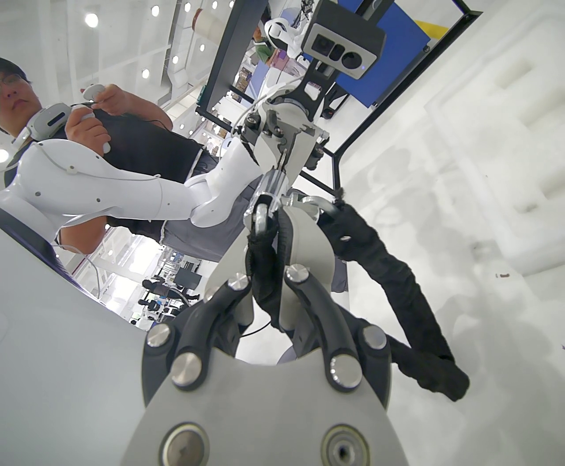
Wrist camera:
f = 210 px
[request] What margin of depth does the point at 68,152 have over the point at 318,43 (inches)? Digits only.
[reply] 4.4
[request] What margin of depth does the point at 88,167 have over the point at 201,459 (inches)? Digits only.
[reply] 10.2
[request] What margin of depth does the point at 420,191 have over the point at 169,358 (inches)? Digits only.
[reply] 10.8
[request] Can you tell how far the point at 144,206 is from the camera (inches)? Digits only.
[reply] 14.3
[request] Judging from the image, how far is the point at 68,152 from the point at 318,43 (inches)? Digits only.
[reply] 13.8
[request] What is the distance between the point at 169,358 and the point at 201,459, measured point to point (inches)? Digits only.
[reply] 1.1
